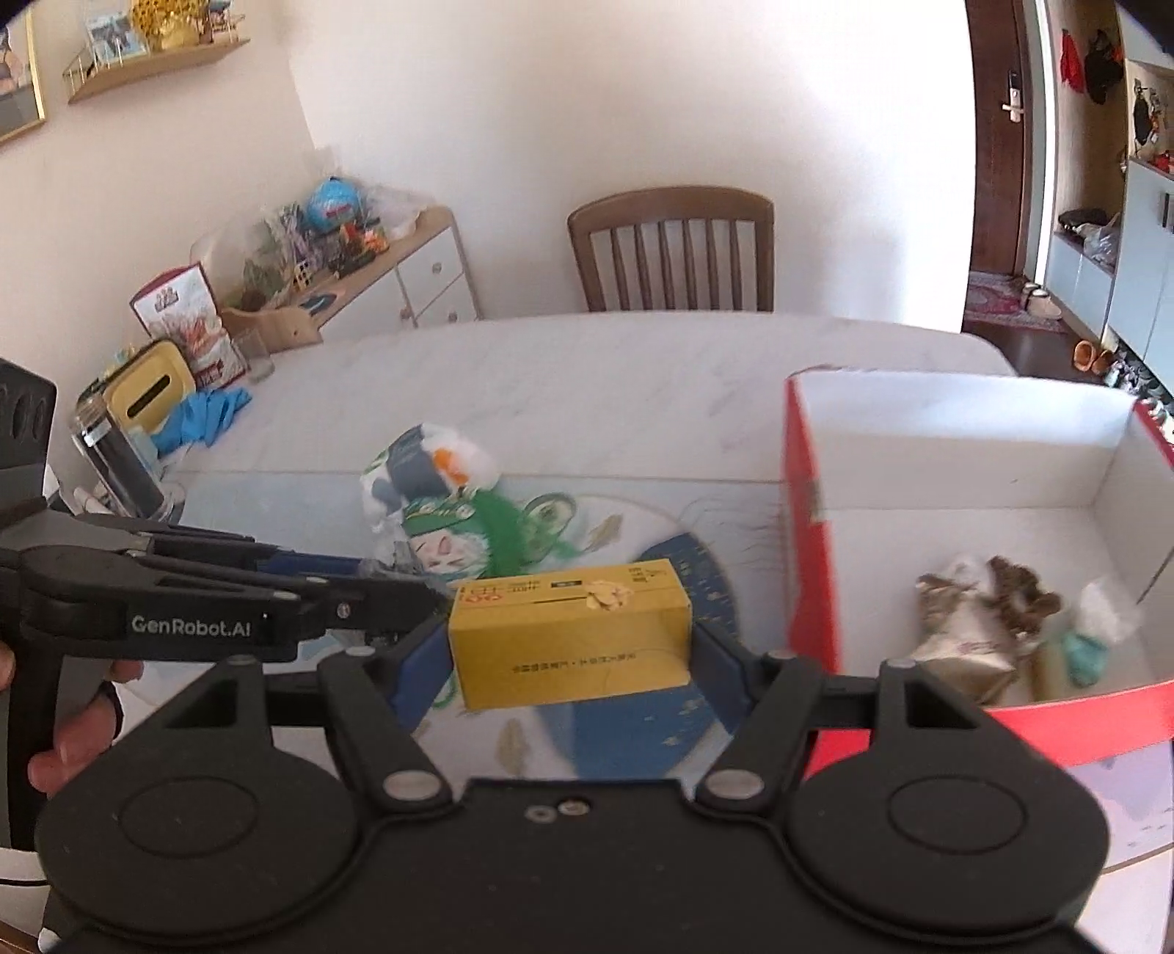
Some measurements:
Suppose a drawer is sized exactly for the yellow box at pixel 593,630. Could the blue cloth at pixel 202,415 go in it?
no
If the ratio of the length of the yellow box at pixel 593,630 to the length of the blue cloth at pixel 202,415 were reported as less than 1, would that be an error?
no
